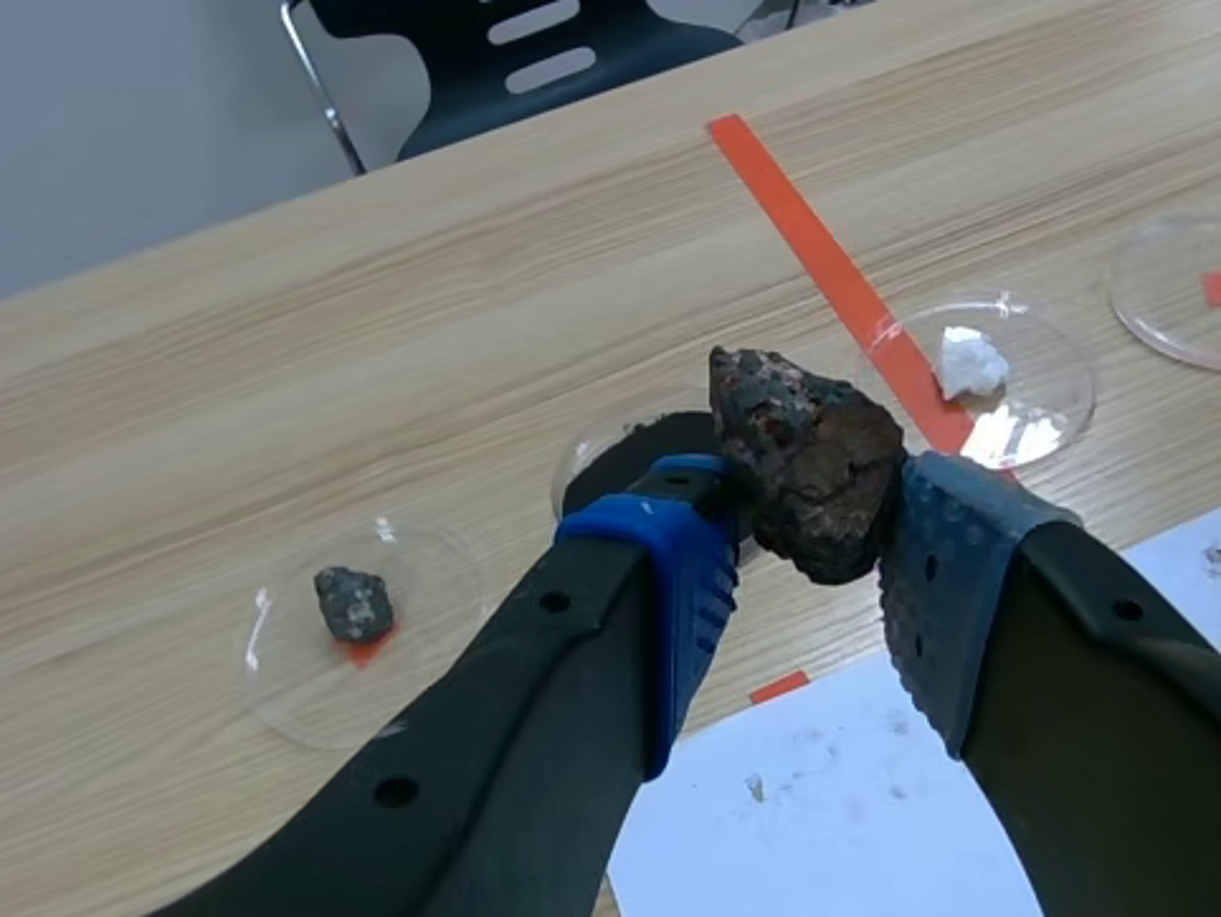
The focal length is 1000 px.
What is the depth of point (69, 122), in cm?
93.4
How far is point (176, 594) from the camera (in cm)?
38.0
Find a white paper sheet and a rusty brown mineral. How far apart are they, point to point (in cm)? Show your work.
White paper sheet: pixel (832, 915), depth ≈ 27.7 cm
Rusty brown mineral: pixel (816, 447), depth ≈ 14.2 cm
Gap across the image ≈ 12.5 cm
Depth gap = 27.7 − 14.2 = 13.5 cm
Straight-line distance = √(gap across the image² + depth gap²) = √(12.5² + 13.5²) = 18.4 cm
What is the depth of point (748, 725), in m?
0.315
